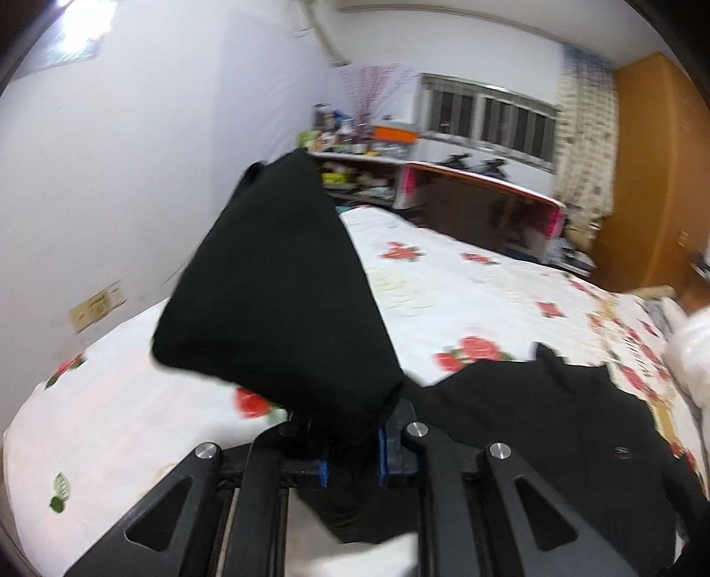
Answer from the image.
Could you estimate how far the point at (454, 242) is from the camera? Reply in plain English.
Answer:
The point at (454, 242) sits about 1.023 meters away.
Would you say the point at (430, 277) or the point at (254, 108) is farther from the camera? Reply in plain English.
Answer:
I'd go with the point at (254, 108).
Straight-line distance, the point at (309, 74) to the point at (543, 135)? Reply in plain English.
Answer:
Best guess: 1.650 meters.
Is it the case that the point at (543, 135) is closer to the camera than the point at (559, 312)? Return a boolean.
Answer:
False
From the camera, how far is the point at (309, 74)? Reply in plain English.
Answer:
About 1.315 meters from the camera.
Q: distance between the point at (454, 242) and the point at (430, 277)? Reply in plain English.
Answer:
Estimated: 0.419 meters.
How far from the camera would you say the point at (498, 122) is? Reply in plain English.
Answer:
The camera is 1.384 meters from the point at (498, 122).
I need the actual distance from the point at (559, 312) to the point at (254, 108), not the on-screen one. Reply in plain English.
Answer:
They're about 1.594 meters apart.
